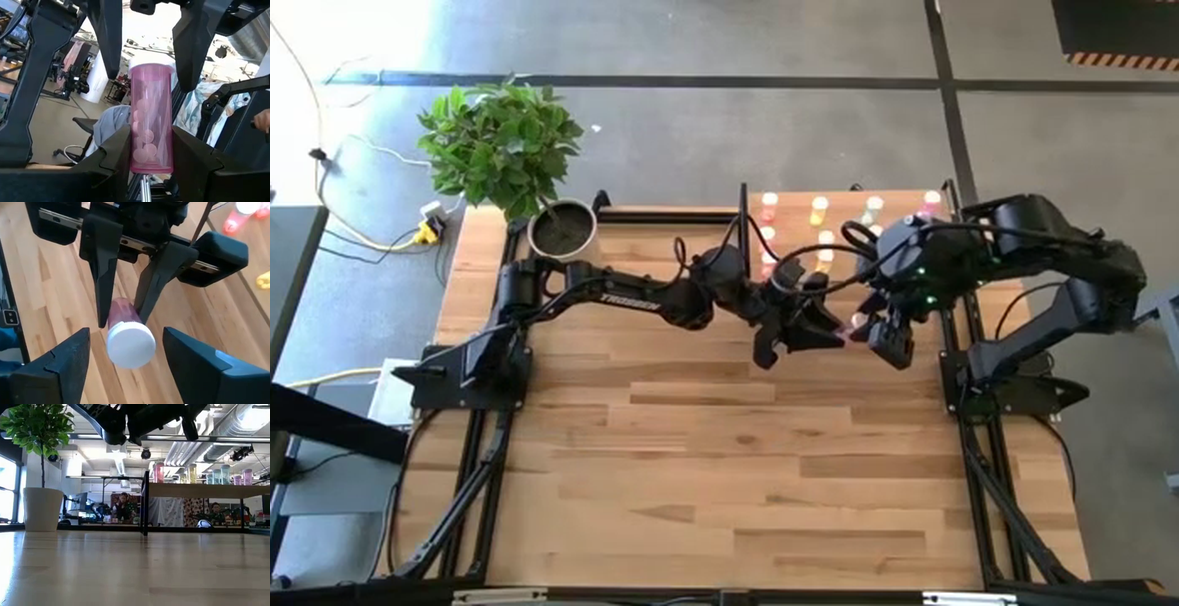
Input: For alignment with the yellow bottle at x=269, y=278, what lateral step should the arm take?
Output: 211 mm to the right
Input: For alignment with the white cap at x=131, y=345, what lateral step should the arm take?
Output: 1 mm to the right
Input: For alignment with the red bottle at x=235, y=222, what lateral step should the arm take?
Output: 170 mm to the right
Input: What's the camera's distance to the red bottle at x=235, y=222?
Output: approximately 264 mm
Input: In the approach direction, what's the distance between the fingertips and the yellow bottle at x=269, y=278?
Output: approximately 156 mm
